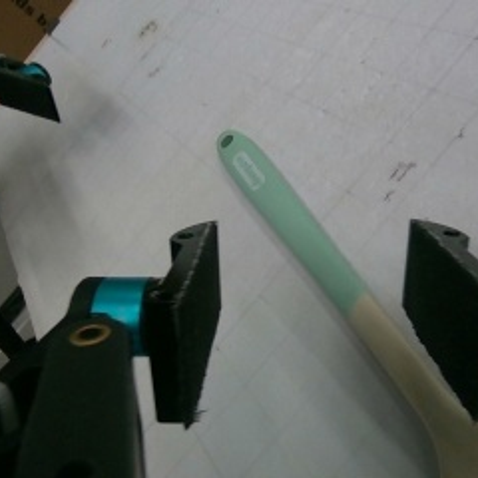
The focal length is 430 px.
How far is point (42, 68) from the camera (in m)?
0.237
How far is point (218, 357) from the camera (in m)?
0.153
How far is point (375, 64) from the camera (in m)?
0.171
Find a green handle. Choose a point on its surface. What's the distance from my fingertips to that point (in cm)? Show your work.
Where the fingertips would meet: at (303, 270), depth ≈ 11.2 cm
Green handle: at (257, 178), depth ≈ 17.8 cm
Forward = object depth - fingertip depth = 17.8 - 11.2 = 6.6 cm
Right of the fingertips ≈ -1.3 cm
Down from the fingertips ≈ -3.3 cm
Straight-line distance = √(forward² + right² + down²) = √(6.6² + (-1.3)² + (-3.3)²) = 7.5 cm
